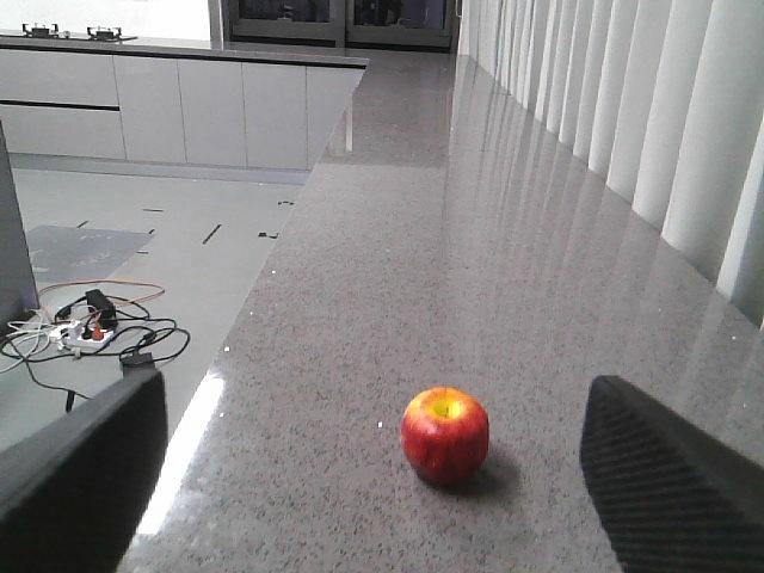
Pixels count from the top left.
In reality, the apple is 0.071 m wide.
